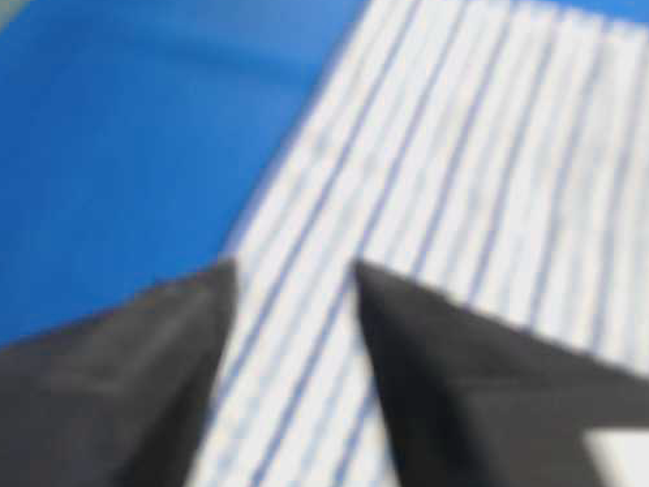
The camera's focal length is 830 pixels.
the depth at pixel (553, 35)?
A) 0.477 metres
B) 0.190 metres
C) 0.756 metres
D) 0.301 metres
A

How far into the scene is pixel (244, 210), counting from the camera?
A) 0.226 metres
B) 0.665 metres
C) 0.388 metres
C

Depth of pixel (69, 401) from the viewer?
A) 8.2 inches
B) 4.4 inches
B

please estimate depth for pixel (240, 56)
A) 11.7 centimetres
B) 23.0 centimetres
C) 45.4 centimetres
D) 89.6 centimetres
C

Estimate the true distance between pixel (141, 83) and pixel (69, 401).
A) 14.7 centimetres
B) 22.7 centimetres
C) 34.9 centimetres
C

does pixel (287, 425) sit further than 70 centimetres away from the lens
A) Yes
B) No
B

